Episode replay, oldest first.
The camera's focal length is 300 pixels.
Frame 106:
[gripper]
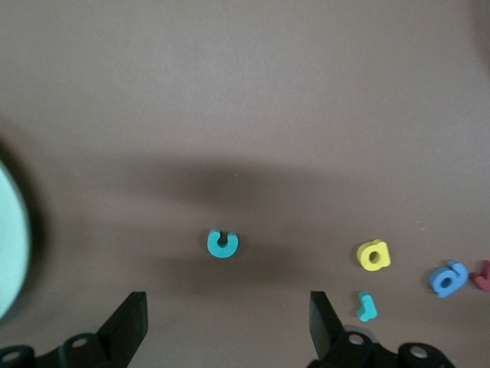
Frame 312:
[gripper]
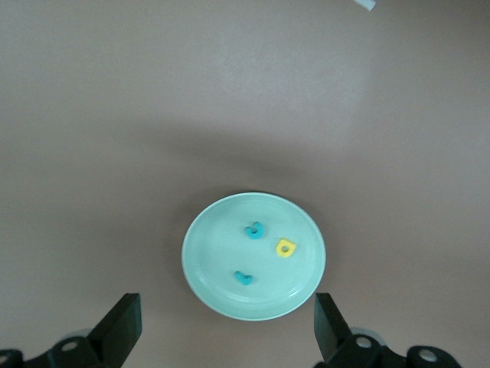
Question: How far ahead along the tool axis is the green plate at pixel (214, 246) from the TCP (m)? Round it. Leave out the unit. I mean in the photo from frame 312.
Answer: 0.26

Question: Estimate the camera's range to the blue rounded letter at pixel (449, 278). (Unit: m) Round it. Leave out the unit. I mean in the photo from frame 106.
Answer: 0.27

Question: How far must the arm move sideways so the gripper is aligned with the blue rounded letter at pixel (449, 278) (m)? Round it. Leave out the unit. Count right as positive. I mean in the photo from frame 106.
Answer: 0.19

